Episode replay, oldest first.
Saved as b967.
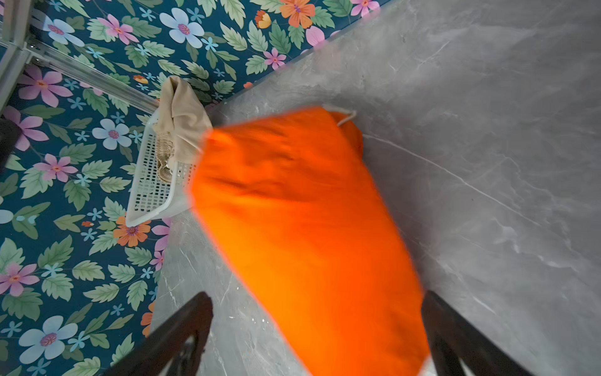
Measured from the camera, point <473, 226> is 24.5 centimetres away.
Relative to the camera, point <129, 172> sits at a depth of 66.6 centimetres.
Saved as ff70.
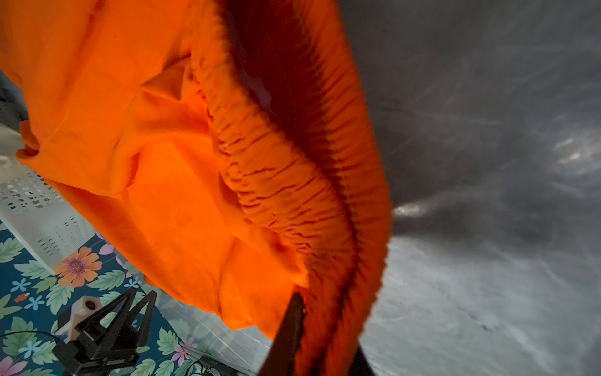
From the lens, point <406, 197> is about 8.8 centimetres away.
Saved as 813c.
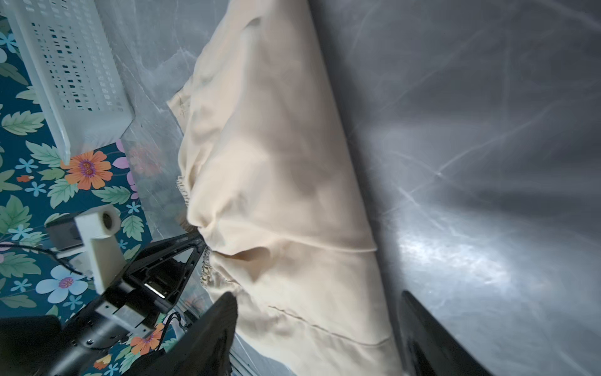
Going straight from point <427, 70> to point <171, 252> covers 30.7 centimetres.
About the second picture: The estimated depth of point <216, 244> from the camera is 19.5 centimetres.
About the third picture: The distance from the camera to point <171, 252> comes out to 25.6 centimetres.
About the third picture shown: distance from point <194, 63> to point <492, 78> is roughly 27.7 centimetres
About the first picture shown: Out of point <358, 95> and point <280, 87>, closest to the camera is point <358, 95>.
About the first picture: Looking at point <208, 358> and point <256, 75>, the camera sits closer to point <208, 358>.
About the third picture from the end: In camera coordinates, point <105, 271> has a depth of 59.3 centimetres.
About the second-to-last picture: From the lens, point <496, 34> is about 5.6 centimetres away.
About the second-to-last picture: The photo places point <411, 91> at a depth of 7.1 centimetres.
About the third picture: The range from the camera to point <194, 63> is 24.1 centimetres.
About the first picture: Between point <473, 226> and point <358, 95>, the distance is 26.2 centimetres.
